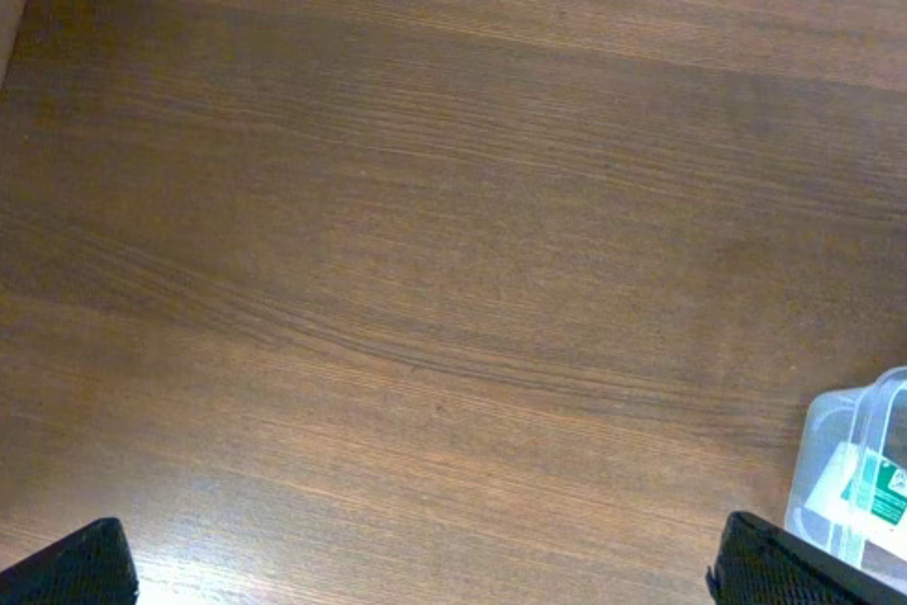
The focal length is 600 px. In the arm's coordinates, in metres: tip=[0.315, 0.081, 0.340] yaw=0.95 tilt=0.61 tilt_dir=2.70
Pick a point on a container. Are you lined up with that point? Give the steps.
Container: at (904, 418)
Spot straight below the gripper: (489, 450)
Error right in the image: about 0.282 m
Error up in the image: about 0.025 m
Image right, in the arm's axes = (cos(yaw), sin(yaw)) = (cos(0.95), sin(0.95)) = (0.582, 0.813)
Image up, in the arm's axes = (-sin(yaw), cos(yaw)) = (-0.813, 0.582)
Move = error right * image right + error up * image up = 0.282 * (0.582, 0.813) + 0.025 * (-0.813, 0.582) = (0.144, 0.244) m
Target = tip + move = (0.315, 0.081) + (0.144, 0.244) = (0.459, 0.325) m
Length of the move = sqrt(0.144^2 + 0.244^2) = 0.283 m
Lined up (within 0.02 m)? 0.283 >= 0.02, so no
